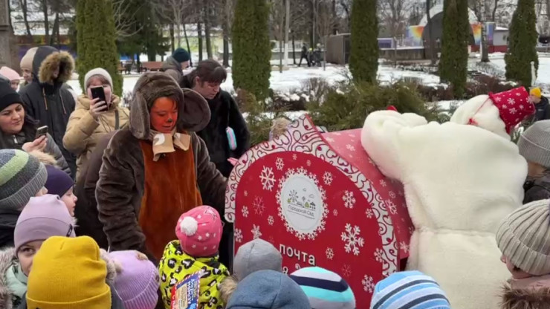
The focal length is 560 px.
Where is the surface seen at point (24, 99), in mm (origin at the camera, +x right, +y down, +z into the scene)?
(-2123, -464, 4793)

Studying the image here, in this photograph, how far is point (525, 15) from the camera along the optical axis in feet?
59.1

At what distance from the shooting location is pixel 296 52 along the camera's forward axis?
4456cm

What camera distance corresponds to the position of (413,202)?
233 cm

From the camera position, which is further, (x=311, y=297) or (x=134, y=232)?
(x=134, y=232)

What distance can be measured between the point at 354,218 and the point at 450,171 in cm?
43

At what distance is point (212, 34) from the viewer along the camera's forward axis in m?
44.4

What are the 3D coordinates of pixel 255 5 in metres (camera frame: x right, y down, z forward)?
(-0.50, -3.75, 14.20)

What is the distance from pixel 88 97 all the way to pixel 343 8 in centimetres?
3854

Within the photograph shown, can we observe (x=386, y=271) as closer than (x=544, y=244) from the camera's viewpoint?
No

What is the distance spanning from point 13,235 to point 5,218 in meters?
0.14

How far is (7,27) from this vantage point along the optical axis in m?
7.73

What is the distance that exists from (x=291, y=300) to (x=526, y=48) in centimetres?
1884

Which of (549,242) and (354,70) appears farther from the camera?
(354,70)

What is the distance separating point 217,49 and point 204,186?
46.6m

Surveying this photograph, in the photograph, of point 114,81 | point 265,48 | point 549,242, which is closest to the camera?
point 549,242

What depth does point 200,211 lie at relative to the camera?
8.49 ft

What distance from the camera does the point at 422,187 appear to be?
7.48ft

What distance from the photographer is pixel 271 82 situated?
2312 centimetres

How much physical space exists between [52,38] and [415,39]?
86.7 feet

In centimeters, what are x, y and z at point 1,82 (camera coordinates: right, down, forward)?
(-172, -45, 355)

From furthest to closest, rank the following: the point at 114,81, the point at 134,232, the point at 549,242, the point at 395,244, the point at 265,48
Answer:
the point at 265,48 → the point at 114,81 → the point at 134,232 → the point at 395,244 → the point at 549,242

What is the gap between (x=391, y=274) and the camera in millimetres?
2043
